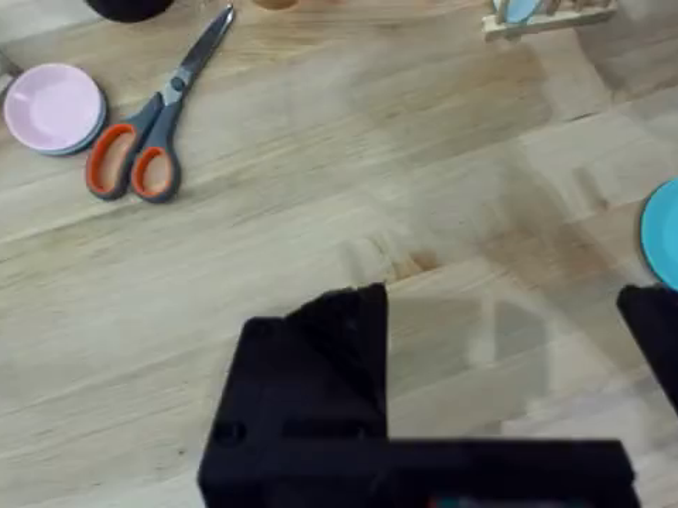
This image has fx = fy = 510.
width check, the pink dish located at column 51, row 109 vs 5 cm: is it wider yep
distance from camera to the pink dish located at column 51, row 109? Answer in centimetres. ~44.6 cm
